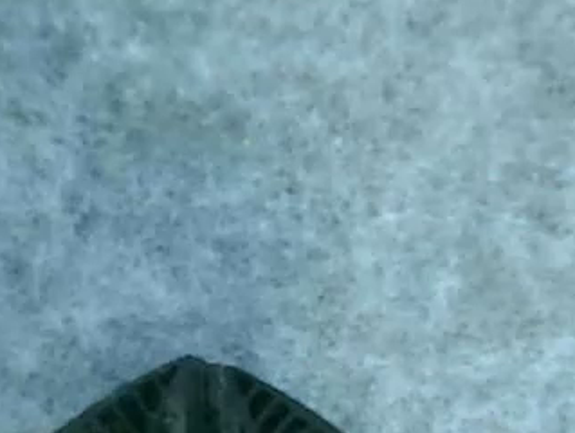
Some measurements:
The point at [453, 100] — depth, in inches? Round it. 4
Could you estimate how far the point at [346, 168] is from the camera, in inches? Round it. 4
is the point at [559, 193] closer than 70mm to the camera No
